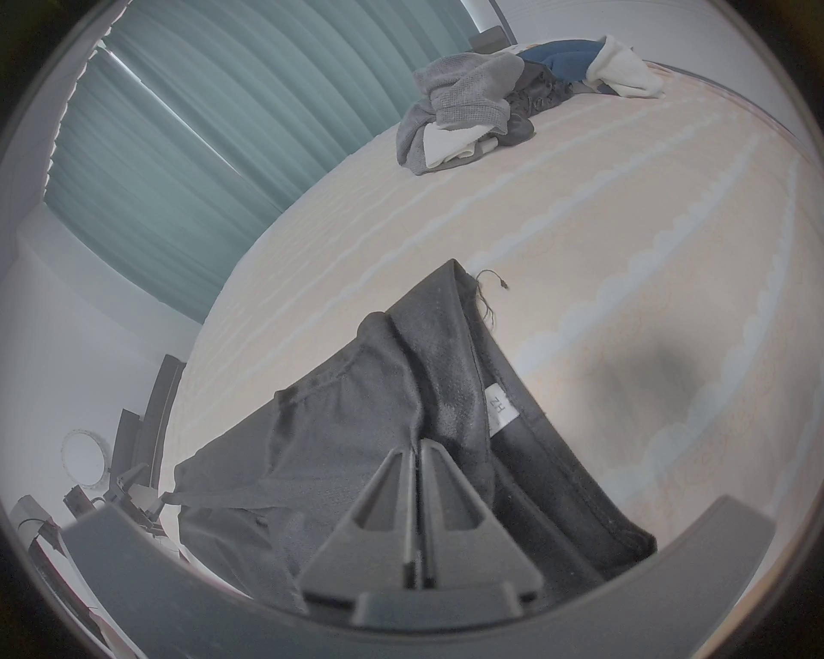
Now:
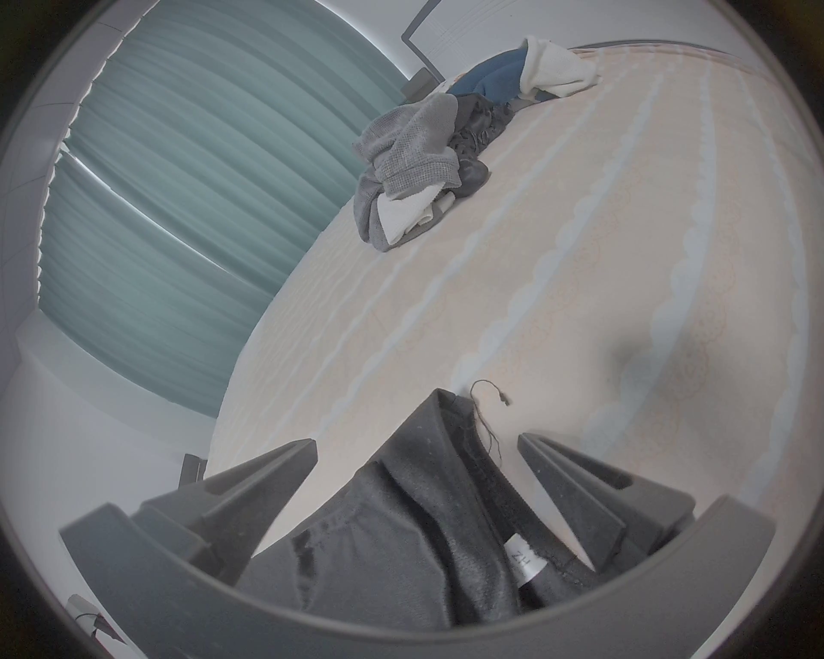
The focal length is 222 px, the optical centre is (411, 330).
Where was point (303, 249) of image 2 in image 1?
[327, 169]
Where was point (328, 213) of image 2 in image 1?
[361, 141]
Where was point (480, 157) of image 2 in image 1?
[531, 119]
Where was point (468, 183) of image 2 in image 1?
[512, 135]
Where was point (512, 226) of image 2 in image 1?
[541, 174]
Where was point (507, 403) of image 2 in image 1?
[506, 288]
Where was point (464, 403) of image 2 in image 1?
[471, 280]
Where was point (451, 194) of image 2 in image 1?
[495, 140]
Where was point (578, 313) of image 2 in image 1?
[576, 239]
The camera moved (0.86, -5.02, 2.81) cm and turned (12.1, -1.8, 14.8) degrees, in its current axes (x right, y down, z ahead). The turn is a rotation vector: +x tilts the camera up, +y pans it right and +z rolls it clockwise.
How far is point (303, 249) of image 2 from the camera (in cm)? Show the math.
Match in image 1: (327, 169)
Lens distortion: too large to triangulate
Estimated depth ≈ 134.5 cm
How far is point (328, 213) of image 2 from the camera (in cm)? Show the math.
Match in image 1: (361, 141)
Lens distortion: too large to triangulate
Estimated depth ≈ 127.9 cm
